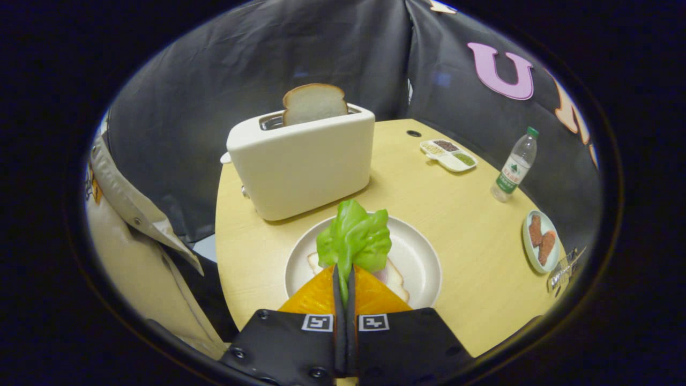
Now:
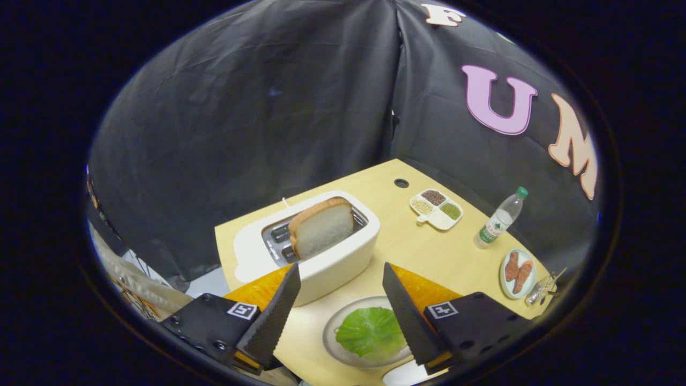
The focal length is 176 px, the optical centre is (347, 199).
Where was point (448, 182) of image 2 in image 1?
[463, 143]
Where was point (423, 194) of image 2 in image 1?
[435, 141]
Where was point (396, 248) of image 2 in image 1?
[401, 178]
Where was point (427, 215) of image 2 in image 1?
[438, 156]
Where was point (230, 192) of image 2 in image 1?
hidden
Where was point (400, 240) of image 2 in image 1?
[406, 173]
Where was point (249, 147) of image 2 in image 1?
[270, 102]
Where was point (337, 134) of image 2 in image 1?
[354, 95]
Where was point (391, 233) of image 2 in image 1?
[397, 167]
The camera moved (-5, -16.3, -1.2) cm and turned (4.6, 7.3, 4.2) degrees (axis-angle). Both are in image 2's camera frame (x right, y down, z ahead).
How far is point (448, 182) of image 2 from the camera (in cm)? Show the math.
Same point in image 1: (463, 143)
Lens distortion: too large to triangulate
Depth ≈ 67.9 cm
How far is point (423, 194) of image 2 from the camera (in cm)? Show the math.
Same point in image 1: (435, 141)
Lens distortion: too large to triangulate
Depth ≈ 54.1 cm
